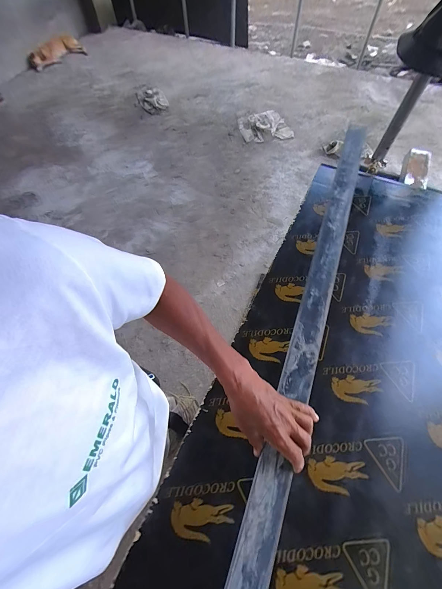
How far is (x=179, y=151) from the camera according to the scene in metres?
2.191

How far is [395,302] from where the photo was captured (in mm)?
667

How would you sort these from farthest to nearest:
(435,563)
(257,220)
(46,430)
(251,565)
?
1. (257,220)
2. (435,563)
3. (251,565)
4. (46,430)

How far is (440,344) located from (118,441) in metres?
0.709

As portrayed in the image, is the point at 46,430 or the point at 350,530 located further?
the point at 350,530

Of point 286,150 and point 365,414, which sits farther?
point 286,150

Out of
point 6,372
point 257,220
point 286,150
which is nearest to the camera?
point 6,372

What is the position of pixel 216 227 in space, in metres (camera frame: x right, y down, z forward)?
(-0.029, -0.484, 1.859)

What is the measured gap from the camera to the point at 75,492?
0.204 m

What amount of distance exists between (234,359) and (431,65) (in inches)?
40.36

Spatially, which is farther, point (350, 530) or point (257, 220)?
point (257, 220)

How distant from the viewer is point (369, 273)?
712 millimetres

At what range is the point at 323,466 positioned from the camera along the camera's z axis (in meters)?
0.499

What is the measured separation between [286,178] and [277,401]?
2048 mm

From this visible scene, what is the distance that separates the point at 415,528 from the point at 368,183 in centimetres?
89.0

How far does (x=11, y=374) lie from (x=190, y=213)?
185.9 cm

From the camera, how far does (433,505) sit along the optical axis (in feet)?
1.543

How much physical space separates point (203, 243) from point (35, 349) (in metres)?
1.716

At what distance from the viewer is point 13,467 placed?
15.6 centimetres

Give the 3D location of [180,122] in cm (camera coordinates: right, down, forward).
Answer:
(-36.2, -154.1, 232.6)

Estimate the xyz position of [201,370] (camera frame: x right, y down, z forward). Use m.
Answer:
(-0.106, 0.410, 1.421)

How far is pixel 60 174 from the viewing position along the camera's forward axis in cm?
200.2

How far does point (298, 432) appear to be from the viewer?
379 mm
